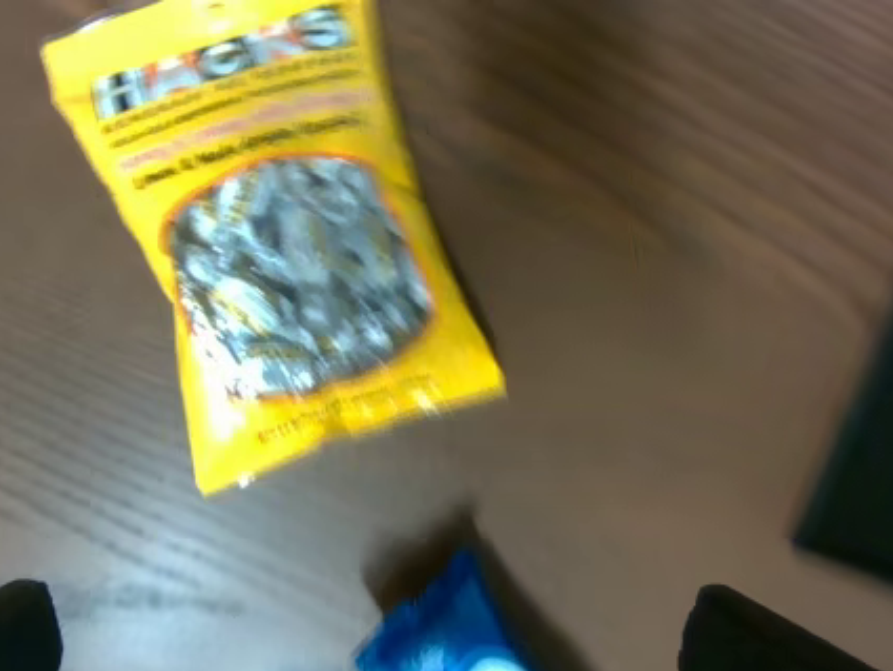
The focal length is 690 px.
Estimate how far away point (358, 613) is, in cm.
25.3
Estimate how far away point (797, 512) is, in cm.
26.4
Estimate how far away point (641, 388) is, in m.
0.26
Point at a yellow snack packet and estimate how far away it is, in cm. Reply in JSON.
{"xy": [221, 97], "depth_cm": 22.4}
